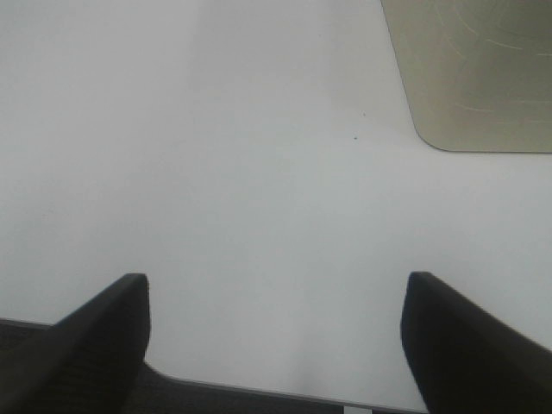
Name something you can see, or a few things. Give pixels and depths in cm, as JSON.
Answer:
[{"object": "bare white table", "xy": [216, 155], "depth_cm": 41.4}]

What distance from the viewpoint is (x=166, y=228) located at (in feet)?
1.220

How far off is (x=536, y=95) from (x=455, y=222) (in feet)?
0.401

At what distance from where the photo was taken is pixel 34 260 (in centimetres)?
35.2

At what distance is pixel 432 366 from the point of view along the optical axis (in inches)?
4.08

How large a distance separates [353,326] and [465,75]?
0.217 metres

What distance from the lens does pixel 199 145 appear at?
1.378 feet

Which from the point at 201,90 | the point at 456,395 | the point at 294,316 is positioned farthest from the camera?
the point at 201,90

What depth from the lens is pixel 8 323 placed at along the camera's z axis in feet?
1.072

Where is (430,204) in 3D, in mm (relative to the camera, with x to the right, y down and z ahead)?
(140, 12, 392)

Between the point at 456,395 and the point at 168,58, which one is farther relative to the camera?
the point at 168,58

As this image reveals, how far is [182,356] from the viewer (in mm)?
317

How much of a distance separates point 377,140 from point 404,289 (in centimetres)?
15.4

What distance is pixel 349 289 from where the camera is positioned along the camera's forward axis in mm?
347

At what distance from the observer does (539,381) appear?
0.069 m

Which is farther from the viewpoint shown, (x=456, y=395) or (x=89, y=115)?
(x=89, y=115)

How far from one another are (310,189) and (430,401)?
29.7 cm

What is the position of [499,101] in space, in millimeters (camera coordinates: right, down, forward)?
(186, -75, 362)
